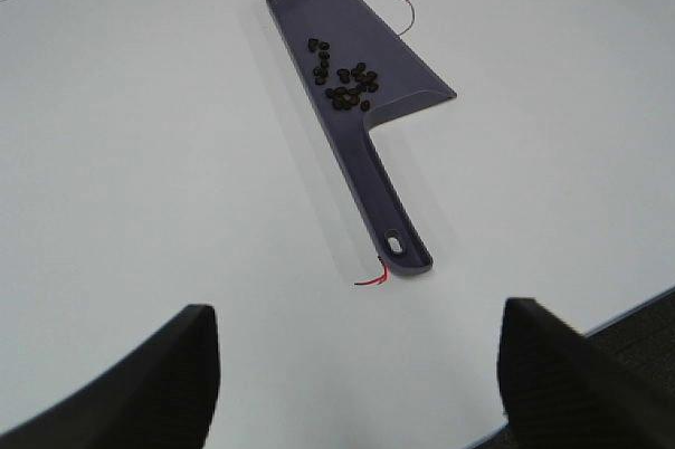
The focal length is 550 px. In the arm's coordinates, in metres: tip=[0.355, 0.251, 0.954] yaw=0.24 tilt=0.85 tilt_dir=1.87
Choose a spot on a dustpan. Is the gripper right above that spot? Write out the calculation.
Dustpan: pixel (358, 64)
Where the gripper would land: (371, 435)
Offset right in the picture ≈ -0.010 m
Offset up in the picture ≈ 0.294 m
Picture right, in the arm's axes = (cos(yaw), sin(yaw)) = (cos(0.24), sin(0.24)) = (0.971, 0.238)
Picture up, in the arm's axes = (-sin(yaw), cos(yaw)) = (-0.238, 0.971)
Move = offset right · picture right + offset up · picture up = -0.010 · (0.971, 0.238) + 0.294 · (-0.238, 0.971) = (-0.080, 0.283) m
Goal = tip + move = (0.355, 0.251) + (-0.080, 0.283) = (0.275, 0.534) m
Length of the move = √((-0.080)² + 0.283²) = 0.294 m
Lined up (within 0.02 m)? 0.294 ≥ 0.02, so no
